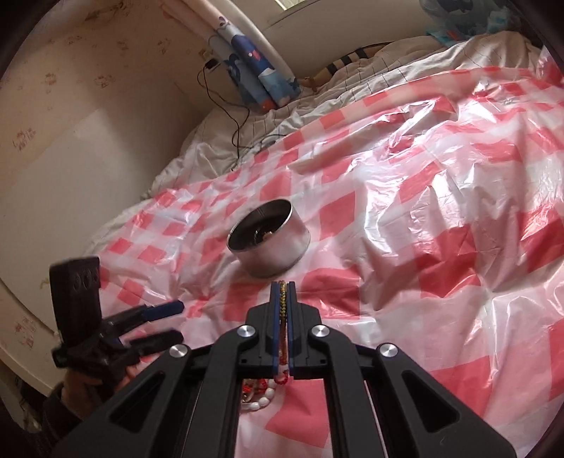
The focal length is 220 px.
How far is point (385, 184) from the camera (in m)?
0.236
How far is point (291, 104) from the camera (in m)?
0.709
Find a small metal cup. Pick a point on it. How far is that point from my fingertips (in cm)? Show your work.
Where the fingertips would meet: pixel (284, 296), depth ≈ 12.9 cm
Small metal cup: pixel (269, 240), depth ≈ 23.7 cm
Ahead = object depth − fingertip depth = 23.7 − 12.9 = 10.8 cm
Right of the fingertips ≈ -1.6 cm
Down from the fingertips ≈ -3.2 cm
Total distance = √(ahead² + right² + down²) = √(10.8² + (-1.6)² + (-3.2)²) = 11.4 cm
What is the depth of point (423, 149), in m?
0.239
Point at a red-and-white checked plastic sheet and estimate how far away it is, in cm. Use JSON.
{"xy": [427, 193], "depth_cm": 17.2}
